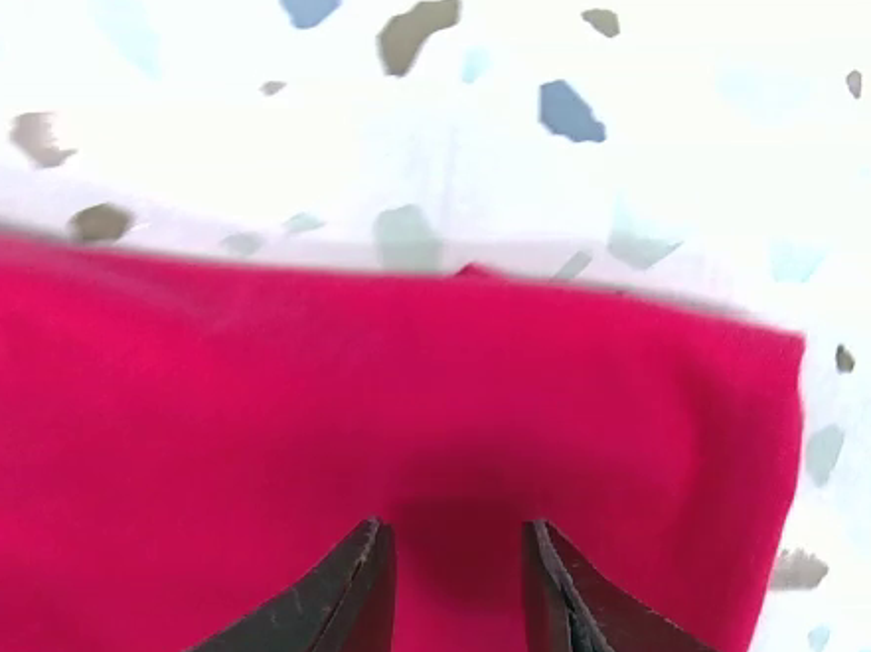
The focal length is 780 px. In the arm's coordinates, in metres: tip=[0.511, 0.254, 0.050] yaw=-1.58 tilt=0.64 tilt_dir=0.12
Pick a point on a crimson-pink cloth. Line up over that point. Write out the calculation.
Crimson-pink cloth: pixel (83, 453)
Where the gripper would land: (462, 506)
Gap right in the picture ≈ -0.079 m
Gap up in the picture ≈ 0.011 m
Picture right, in the arm's axes = (cos(yaw), sin(yaw)) = (cos(-1.58), sin(-1.58)) = (-0.009, -1.000)
Picture up, in the arm's axes = (-sin(yaw), cos(yaw)) = (1.000, -0.009)
Move = gap right × picture right + gap up × picture up = -0.079 × (-0.009, -1.000) + 0.011 × (1.000, -0.009) = (0.012, 0.079) m
Goal = tip + move = (0.511, 0.254) + (0.012, 0.079) = (0.523, 0.333) m
Distance to move = √(0.012² + 0.079²) = 0.080 m
Lined up before the move (within 0.02 m)? 0.080 ≥ 0.02, so no
